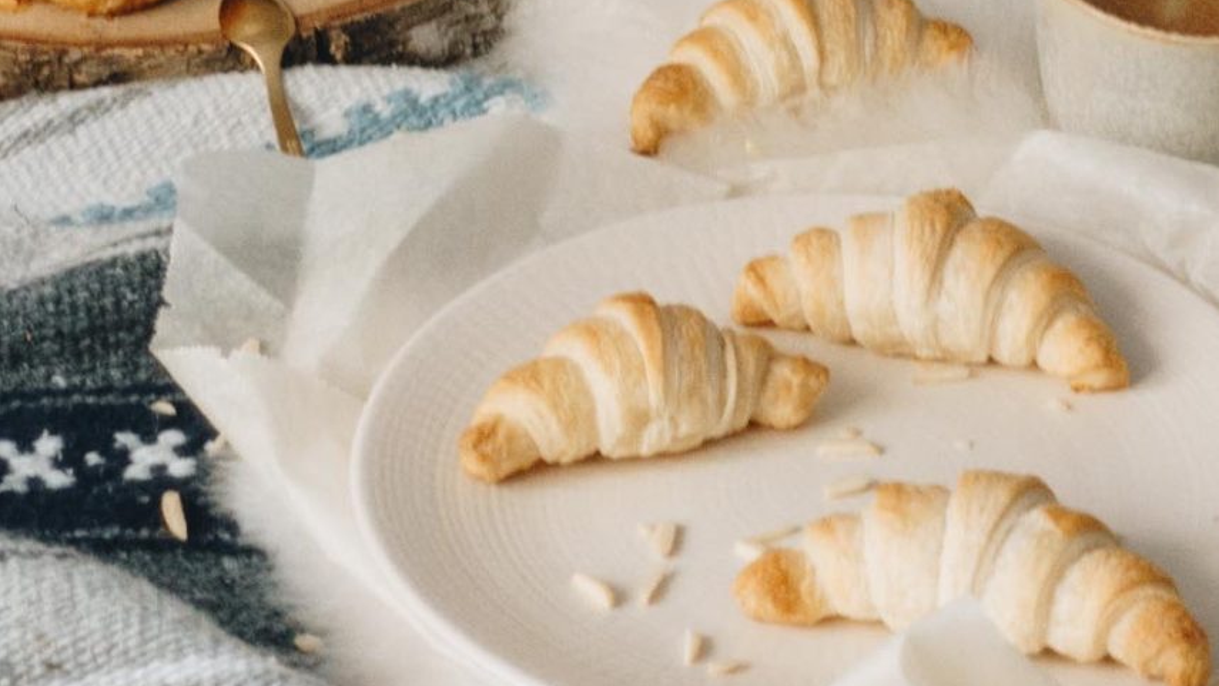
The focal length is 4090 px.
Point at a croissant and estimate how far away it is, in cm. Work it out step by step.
Location: (985, 564)
Edges: (763, 554), (1204, 632)
Span in pixels = sqrt((1204 - 763)^2 + (632 - 554)^2) = 448 px
Real span: about 11.3 cm
Distance = focal length * real span / span in pixels = 4090 * 11.3 / 448 = 103.2 cm
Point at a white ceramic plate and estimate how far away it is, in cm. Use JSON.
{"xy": [625, 671], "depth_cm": 102.9}
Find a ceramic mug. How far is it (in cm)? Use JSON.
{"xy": [1206, 70], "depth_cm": 117.2}
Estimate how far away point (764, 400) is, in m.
1.101
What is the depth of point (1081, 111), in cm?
120.3
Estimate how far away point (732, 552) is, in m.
1.070
